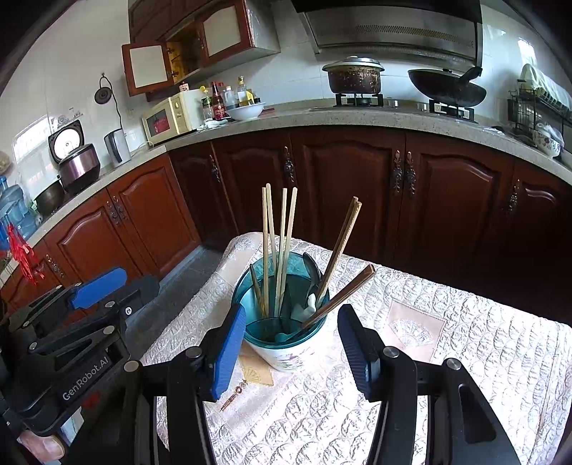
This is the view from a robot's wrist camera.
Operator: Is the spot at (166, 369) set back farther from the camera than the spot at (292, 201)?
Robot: No.
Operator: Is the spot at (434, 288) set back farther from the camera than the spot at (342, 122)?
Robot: No.
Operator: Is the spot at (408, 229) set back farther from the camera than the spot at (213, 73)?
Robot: No.
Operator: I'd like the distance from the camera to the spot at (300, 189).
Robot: 845mm.
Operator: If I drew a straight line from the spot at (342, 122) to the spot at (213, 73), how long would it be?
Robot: 1195mm.
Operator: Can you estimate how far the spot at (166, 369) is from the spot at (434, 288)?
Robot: 372mm.
